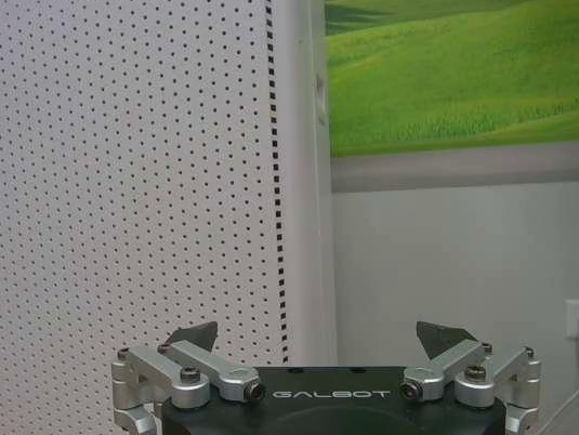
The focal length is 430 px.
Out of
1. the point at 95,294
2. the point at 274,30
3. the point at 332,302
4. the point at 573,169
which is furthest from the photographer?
the point at 573,169

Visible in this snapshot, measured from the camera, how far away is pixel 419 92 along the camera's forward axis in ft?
3.103

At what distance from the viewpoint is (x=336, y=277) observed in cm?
102.9

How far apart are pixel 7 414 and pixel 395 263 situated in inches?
30.81

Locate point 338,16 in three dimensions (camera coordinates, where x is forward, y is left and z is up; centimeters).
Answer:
(97.8, -11.0, 45.5)

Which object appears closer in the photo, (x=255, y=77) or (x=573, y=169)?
(x=255, y=77)

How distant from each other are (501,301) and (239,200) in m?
0.708

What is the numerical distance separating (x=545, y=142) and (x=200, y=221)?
75.8 centimetres

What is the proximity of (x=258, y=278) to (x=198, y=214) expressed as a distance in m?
0.108

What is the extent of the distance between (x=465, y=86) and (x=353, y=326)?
1.974 feet

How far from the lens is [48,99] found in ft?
1.865

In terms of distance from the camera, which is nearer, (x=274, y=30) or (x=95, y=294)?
(x=274, y=30)

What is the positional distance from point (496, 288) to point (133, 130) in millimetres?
810

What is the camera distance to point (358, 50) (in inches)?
38.27

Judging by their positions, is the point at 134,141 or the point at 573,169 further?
the point at 573,169

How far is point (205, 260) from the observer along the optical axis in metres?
0.531

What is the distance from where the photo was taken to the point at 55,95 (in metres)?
0.565

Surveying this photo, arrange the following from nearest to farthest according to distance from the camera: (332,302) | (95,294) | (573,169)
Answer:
1. (95,294)
2. (332,302)
3. (573,169)

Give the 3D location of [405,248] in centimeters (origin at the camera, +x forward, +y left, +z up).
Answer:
(98.0, -26.7, -7.2)

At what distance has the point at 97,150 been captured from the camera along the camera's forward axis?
55.6 cm

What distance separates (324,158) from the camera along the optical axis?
2.314ft

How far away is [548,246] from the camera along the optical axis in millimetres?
901

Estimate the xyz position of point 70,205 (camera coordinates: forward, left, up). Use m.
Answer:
(0.573, 0.293, 0.016)
